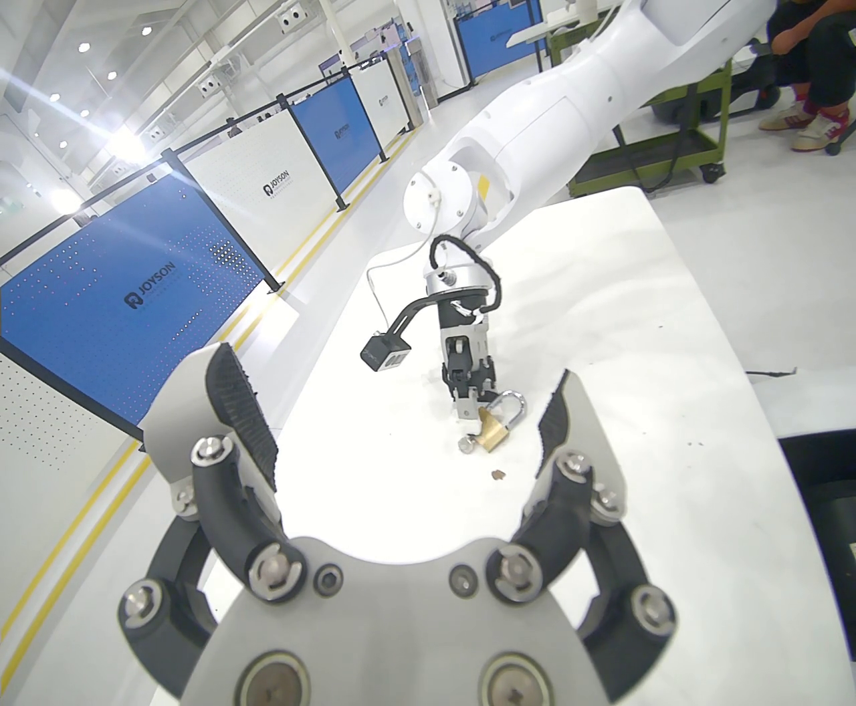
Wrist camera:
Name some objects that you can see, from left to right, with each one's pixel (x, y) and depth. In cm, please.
- blue partition panel: [112, 310], 167.8 cm
- white partition panel: [265, 179], 262.0 cm
- blue partition panel: [334, 121], 338.4 cm
- white partition panel: [377, 89], 394.5 cm
- blue partition panel: [485, 35], 436.3 cm
- green metal cart: [651, 158], 143.9 cm

